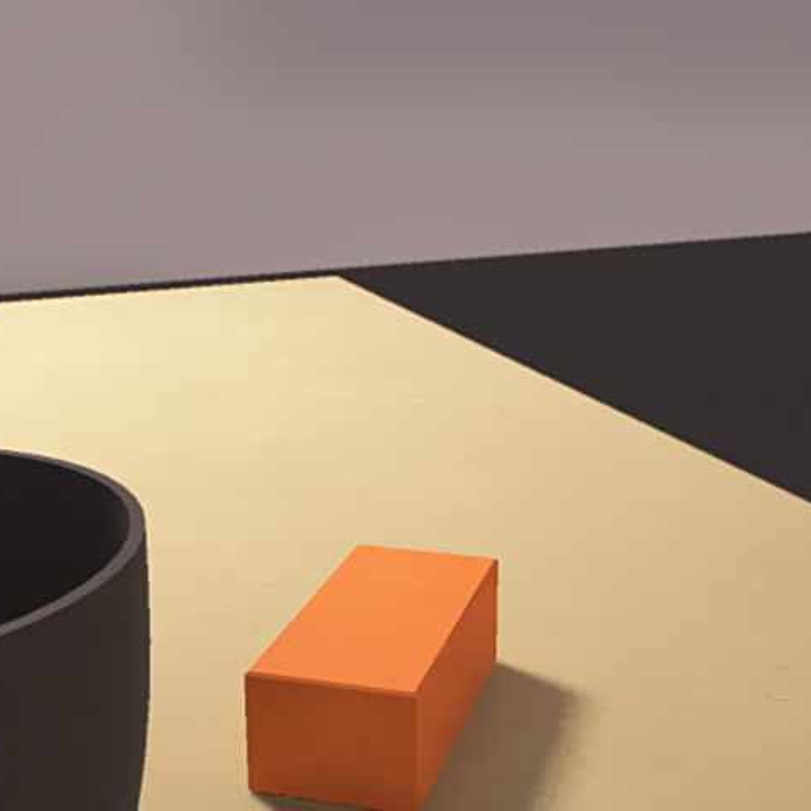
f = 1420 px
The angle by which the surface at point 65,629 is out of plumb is 0°.
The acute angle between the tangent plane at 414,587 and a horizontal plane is 0°.
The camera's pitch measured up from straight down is 74°.
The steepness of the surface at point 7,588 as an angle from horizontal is 87°.
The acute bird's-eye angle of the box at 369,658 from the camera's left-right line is 74°.
